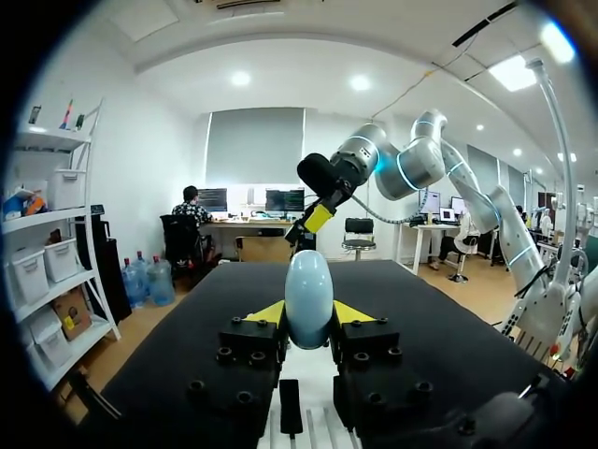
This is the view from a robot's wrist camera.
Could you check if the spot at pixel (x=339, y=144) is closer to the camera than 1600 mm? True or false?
false
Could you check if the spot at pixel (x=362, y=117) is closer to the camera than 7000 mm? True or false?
true
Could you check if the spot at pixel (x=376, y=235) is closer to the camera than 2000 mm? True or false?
false
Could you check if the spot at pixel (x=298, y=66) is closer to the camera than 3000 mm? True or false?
true
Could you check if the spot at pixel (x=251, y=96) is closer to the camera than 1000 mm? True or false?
false
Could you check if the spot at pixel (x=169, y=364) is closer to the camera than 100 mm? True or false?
false
